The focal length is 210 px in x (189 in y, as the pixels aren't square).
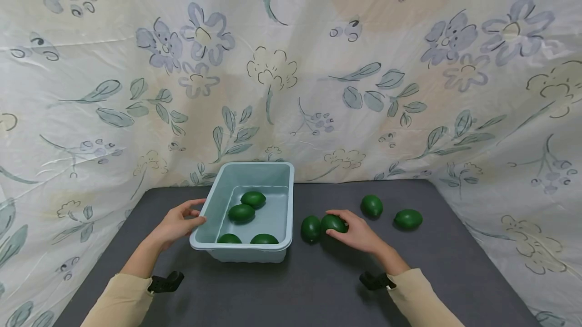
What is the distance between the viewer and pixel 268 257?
20.76 inches

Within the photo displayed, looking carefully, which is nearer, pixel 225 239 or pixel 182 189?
pixel 225 239

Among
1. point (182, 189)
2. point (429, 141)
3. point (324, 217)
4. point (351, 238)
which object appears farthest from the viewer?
point (182, 189)

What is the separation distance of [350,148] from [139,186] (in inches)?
26.36

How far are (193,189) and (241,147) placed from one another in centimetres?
33.7

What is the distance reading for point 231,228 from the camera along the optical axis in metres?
0.613

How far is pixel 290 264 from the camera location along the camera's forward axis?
53.1 cm

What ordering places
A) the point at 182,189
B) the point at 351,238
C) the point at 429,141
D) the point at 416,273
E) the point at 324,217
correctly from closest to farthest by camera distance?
the point at 416,273
the point at 351,238
the point at 324,217
the point at 429,141
the point at 182,189

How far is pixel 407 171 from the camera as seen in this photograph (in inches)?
27.98

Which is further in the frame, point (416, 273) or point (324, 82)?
point (324, 82)

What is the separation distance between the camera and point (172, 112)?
20.48 inches

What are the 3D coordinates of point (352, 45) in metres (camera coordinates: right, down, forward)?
(0.129, -0.268, 0.435)

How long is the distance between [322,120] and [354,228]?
0.997 ft

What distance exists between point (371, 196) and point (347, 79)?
37.3 cm

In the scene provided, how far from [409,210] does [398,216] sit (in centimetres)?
3.8

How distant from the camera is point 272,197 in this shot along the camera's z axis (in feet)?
2.269

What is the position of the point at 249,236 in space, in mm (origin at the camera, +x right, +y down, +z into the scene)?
(-109, 218, 576)

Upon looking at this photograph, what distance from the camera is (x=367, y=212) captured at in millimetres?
618

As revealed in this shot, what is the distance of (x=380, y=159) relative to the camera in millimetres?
670

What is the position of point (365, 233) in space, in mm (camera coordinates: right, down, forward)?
(163, 168, 459)

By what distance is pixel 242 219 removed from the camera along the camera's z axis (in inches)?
24.24

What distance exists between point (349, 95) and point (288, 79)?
0.154 m

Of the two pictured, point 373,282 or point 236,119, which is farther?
point 236,119
